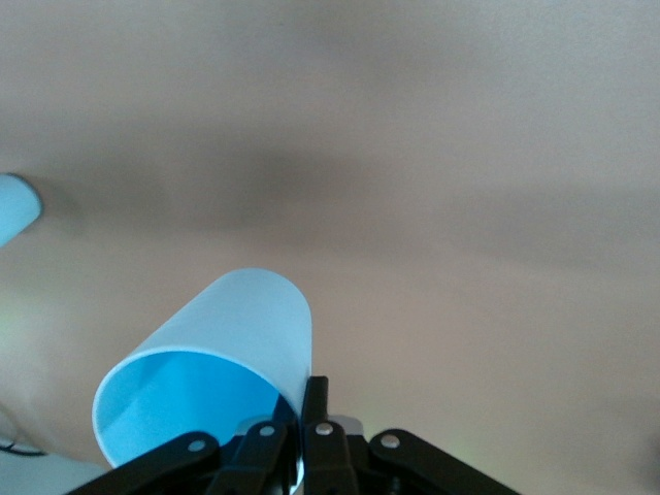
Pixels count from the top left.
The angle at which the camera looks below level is 54 deg.
